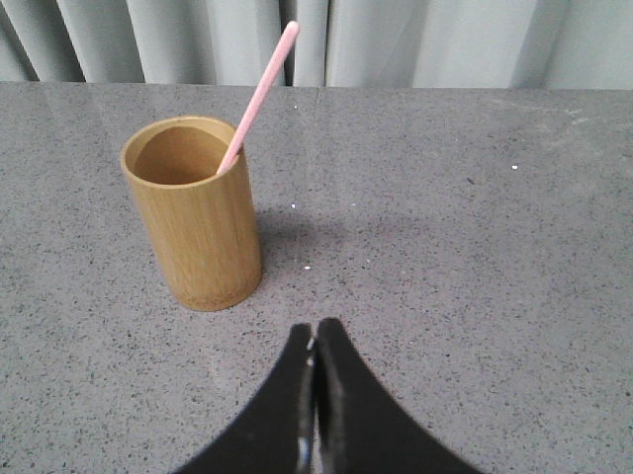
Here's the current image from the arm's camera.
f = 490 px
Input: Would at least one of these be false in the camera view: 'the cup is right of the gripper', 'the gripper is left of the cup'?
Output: yes
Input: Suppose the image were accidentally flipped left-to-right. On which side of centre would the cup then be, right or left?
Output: right
